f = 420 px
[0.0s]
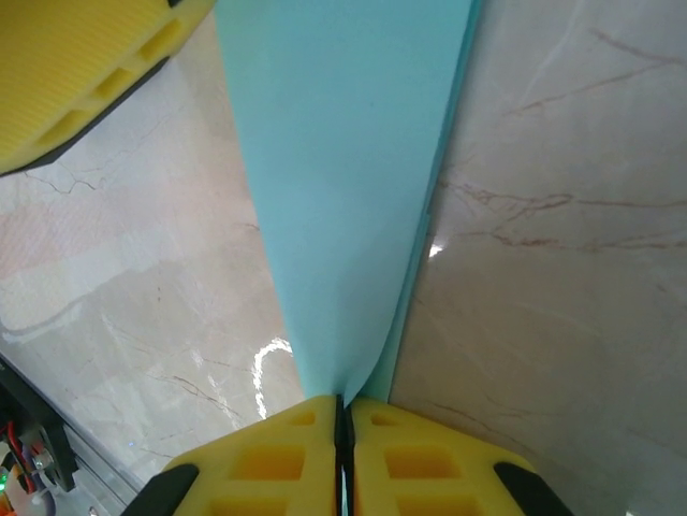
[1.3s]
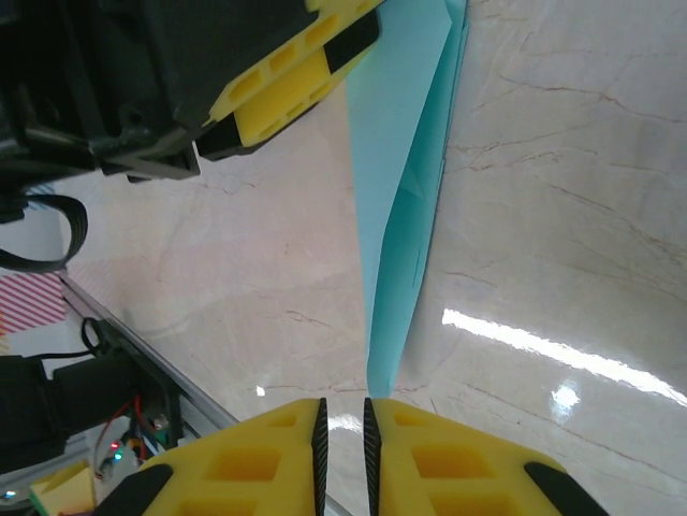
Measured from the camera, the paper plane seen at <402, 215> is 15.1 cm away.
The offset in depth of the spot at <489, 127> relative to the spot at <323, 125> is -4.9 cm.
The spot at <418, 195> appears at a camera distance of 14.5 cm.
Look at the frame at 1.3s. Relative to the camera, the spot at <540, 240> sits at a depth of 11.9 cm.
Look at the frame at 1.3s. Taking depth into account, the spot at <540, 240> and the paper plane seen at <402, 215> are 4.8 cm apart.
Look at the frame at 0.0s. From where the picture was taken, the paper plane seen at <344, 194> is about 7.3 cm away.
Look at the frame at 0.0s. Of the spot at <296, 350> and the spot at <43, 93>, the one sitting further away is the spot at <296, 350>.
